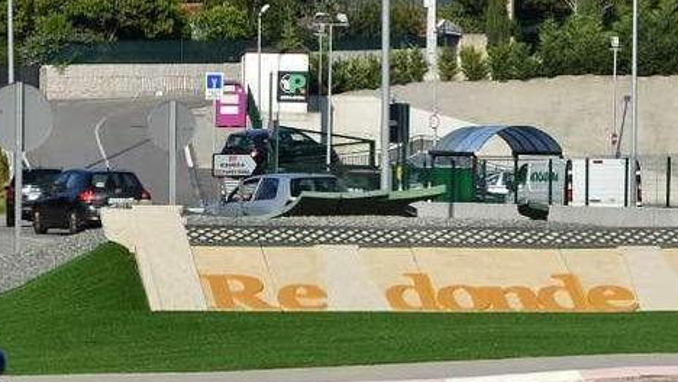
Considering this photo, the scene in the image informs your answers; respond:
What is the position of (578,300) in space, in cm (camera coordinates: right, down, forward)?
(297, 135, 2489)

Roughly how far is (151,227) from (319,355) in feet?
19.6

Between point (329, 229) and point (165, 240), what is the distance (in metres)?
2.12

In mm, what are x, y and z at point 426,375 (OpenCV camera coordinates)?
(736, 1550, 16929)

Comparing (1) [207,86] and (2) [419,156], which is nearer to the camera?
(2) [419,156]

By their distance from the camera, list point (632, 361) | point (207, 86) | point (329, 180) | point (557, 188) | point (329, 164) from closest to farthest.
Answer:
1. point (632, 361)
2. point (329, 180)
3. point (557, 188)
4. point (329, 164)
5. point (207, 86)

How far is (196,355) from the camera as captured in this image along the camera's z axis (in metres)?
19.3

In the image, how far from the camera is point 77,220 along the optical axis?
4748 centimetres

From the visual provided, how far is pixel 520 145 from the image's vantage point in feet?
179

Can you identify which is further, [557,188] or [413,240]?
[557,188]

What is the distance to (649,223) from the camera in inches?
1177

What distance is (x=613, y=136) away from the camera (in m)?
72.7

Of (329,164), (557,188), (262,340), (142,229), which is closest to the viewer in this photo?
(262,340)

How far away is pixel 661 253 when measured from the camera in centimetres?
2520

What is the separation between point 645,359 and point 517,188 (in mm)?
26956

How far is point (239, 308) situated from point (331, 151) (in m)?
34.7

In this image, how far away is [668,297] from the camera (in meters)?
25.1

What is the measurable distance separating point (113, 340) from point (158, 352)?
144 cm

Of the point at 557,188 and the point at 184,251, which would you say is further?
the point at 557,188

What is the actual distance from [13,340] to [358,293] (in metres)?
4.56

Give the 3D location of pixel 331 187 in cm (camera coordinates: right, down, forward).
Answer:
(-15, -7, 3844)

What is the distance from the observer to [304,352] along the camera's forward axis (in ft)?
63.6

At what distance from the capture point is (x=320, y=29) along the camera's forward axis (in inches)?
3025
